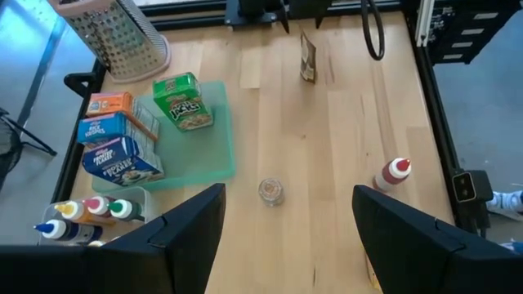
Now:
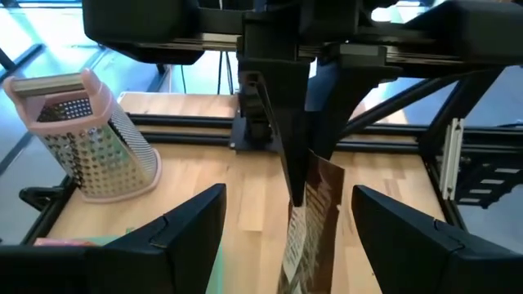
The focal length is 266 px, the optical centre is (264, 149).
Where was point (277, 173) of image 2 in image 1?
[270, 42]
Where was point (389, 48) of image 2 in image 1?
out of view
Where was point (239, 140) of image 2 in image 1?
[234, 17]
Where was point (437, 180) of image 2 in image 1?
[414, 31]
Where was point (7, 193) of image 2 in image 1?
[46, 115]
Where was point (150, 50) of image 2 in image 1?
moved
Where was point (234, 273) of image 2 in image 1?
[240, 118]
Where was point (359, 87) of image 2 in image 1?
moved
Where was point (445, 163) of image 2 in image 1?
[421, 13]
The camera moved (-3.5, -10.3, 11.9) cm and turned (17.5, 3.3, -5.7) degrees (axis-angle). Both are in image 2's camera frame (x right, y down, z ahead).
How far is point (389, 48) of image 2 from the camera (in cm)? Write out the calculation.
Same point in image 1: out of view, so can't triangulate
Depth ≈ 12.9 cm
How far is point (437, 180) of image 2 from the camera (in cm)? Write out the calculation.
Same point in image 1: (414, 31)
Lens distortion: small
Without the rotation = (414, 31) rotated by (-17.5, -3.3, 5.7) degrees = (391, 134)
Parallax in x = 391 - 437 = -46 px
Pixels from centre = 391 - 264 = 127 px
Depth = (focal length * move right - pixels from centre * move ahead) / parallax = (266 * (-3.5) - 127 * 11.9) / (-46) = (-931 - 1511.3) / (-46) = -2442.3 / (-46) = 53.1 cm
